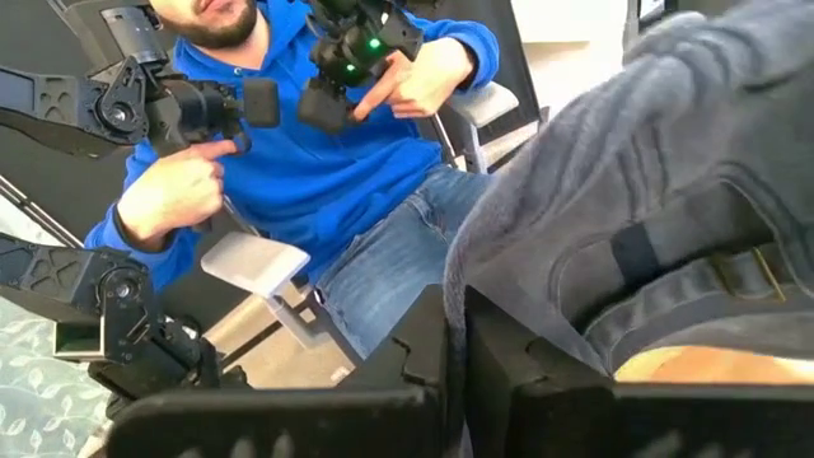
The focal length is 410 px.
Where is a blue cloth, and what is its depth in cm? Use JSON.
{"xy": [372, 284], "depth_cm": 71.5}
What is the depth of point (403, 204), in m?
0.78
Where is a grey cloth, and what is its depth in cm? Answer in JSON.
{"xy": [659, 180], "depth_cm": 8.8}
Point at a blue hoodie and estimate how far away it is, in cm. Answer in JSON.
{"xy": [314, 183], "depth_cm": 74.2}
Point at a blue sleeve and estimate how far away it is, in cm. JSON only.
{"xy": [168, 262], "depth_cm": 54.9}
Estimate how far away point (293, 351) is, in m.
1.66
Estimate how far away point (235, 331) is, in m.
1.91
